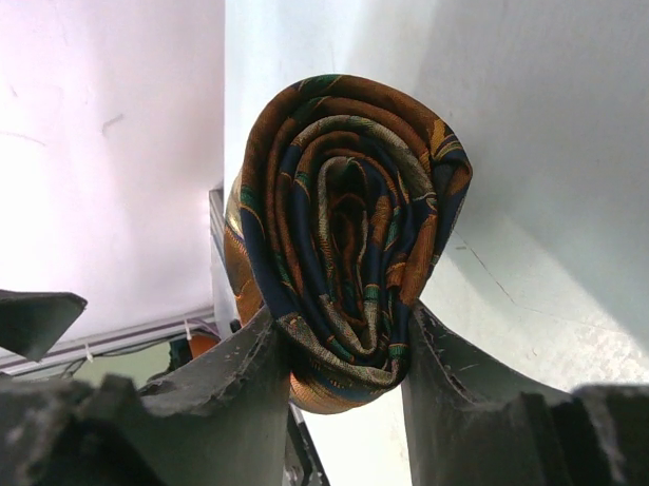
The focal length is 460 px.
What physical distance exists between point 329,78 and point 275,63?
0.709 feet

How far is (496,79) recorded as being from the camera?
0.470 feet

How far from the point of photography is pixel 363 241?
12.5 cm

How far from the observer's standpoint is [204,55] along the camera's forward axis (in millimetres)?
535

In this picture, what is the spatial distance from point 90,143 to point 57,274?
226mm

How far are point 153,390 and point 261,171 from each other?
0.222 ft

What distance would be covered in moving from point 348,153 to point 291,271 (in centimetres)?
3.7

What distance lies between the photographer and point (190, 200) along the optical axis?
0.679 meters

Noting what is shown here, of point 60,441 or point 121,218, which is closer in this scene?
point 60,441

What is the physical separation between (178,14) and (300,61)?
284mm

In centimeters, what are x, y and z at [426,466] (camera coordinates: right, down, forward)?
(2.0, 4.4, 8.8)

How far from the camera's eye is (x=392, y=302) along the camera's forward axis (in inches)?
4.70

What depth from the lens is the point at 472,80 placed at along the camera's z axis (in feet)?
0.503

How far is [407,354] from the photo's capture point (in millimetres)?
112

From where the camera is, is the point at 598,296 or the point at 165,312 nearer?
the point at 598,296

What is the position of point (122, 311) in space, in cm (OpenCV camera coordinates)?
(-33.9, 11.6, 78.2)

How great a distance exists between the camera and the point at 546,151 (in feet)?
0.428

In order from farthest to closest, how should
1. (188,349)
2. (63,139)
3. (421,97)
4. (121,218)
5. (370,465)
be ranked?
(188,349)
(121,218)
(63,139)
(370,465)
(421,97)

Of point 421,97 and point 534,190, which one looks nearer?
point 534,190

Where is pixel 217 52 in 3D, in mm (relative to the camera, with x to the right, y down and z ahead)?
(-124, -224, 538)

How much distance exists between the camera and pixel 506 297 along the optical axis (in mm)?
157

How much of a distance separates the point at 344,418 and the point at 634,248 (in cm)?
26.3

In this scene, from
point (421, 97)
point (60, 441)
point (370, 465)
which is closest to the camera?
point (60, 441)
